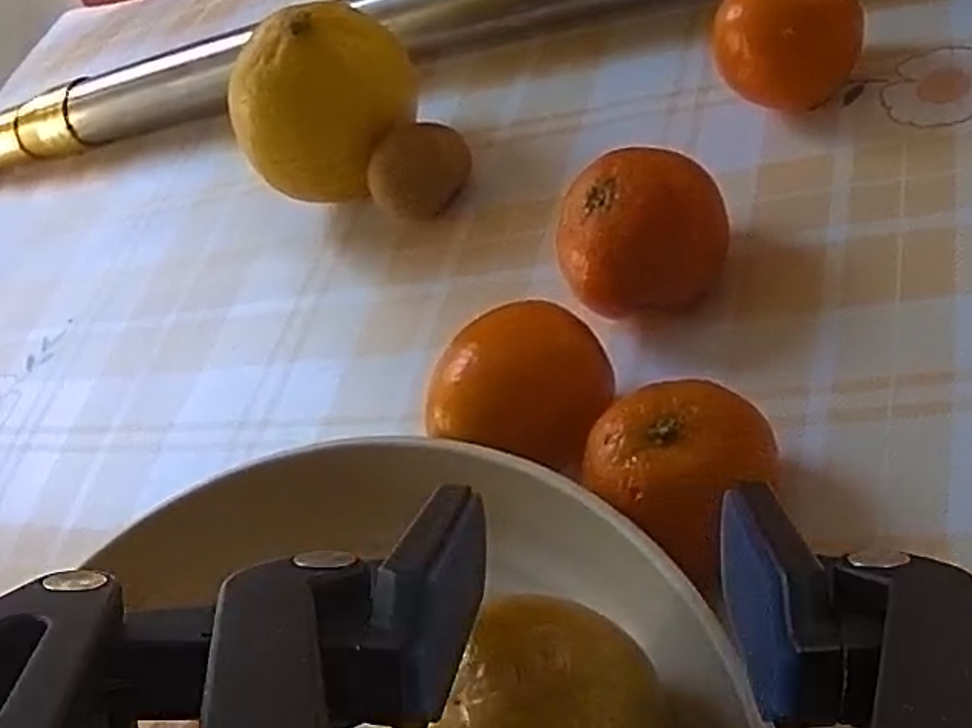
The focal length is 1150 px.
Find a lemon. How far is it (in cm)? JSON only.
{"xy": [328, 78], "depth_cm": 30.7}
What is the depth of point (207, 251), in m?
0.364
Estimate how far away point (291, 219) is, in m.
0.355
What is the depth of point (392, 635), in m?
0.097
